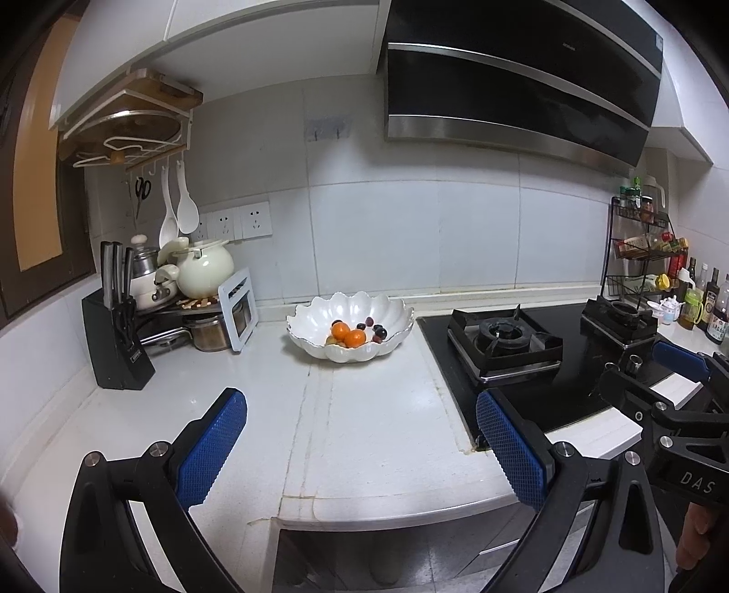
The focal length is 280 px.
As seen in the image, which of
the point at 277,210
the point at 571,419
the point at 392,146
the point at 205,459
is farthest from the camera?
the point at 277,210

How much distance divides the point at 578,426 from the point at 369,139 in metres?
0.76

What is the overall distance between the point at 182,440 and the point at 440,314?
28.66 inches

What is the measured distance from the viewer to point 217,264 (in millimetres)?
598

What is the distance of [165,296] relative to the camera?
1.936 feet

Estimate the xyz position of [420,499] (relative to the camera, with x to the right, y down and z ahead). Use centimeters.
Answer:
(7.1, 22.7, 27.4)

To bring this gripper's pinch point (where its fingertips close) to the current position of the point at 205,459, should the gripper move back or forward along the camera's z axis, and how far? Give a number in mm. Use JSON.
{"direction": "back", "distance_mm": 59}

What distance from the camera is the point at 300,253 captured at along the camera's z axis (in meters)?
0.73

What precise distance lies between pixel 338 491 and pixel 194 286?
0.54 m

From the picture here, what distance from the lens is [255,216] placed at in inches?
26.65

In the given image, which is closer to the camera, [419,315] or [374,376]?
[374,376]

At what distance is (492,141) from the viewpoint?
528 millimetres

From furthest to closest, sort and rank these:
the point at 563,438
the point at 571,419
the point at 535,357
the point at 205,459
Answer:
the point at 535,357
the point at 571,419
the point at 563,438
the point at 205,459

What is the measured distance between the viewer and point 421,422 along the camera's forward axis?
39.8 cm

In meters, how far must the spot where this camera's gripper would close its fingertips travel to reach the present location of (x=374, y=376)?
0.40

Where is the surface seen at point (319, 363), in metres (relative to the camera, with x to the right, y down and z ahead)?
(-0.088, 0.112, 0.571)

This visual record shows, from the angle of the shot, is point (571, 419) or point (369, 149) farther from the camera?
point (369, 149)

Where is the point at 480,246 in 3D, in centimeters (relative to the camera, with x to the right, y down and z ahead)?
(33.7, -18.0, 72.8)

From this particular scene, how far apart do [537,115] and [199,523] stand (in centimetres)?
100.4

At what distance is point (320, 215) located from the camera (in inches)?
27.10

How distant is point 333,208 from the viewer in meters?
0.68

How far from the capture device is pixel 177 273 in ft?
1.61

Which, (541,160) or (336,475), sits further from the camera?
(541,160)

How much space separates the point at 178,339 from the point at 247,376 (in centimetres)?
34.7

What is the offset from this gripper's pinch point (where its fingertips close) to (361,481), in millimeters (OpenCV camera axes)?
(1, 182, 177)

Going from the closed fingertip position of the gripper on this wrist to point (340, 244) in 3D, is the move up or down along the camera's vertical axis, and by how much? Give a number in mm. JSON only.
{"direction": "up", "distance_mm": 205}

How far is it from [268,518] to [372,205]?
68.4cm
